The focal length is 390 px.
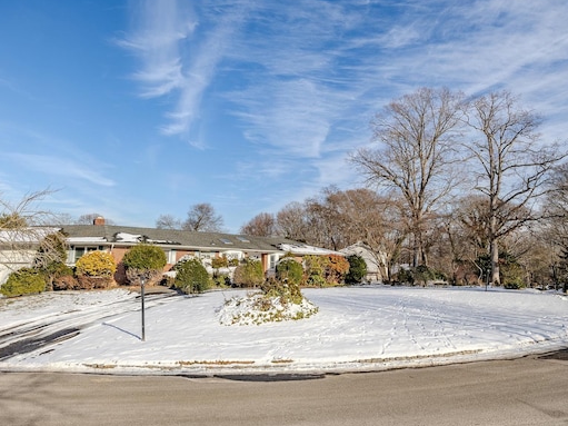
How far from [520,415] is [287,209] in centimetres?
6099

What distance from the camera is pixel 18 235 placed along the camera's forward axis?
12531 mm

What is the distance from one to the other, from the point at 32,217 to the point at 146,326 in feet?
19.3

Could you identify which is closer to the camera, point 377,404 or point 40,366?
point 377,404

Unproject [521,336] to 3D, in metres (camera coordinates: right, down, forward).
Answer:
(5.43, 2.83, 9.14)

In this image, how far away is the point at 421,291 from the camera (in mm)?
20471

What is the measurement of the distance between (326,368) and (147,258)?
16.2 meters

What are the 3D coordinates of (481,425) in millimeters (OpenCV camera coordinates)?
(2206, 2377, 4440)

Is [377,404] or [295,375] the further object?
[295,375]

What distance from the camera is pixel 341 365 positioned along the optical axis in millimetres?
7241

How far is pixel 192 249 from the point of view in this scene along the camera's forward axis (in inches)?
1080

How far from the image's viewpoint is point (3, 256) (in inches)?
541

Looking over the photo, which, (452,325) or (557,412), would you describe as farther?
(452,325)

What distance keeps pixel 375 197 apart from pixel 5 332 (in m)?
32.4

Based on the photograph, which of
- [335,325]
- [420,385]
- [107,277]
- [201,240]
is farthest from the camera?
[201,240]

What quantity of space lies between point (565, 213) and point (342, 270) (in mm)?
22712

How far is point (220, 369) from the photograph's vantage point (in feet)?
23.9

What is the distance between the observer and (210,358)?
7805 mm

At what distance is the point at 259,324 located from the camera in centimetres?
1077

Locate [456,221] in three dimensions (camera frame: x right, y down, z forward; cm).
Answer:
(1696, 90, 3918)

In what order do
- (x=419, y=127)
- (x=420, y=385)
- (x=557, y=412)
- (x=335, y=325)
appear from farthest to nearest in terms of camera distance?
(x=419, y=127) > (x=335, y=325) > (x=420, y=385) > (x=557, y=412)

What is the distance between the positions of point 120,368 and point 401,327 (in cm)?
684

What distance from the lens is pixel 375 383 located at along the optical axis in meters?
6.14
